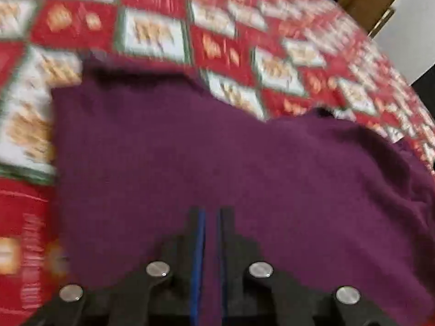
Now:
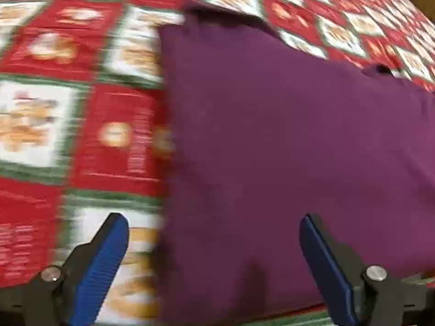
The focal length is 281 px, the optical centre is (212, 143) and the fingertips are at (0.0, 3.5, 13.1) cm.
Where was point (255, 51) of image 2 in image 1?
[170, 117]
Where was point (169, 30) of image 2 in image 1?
[65, 96]
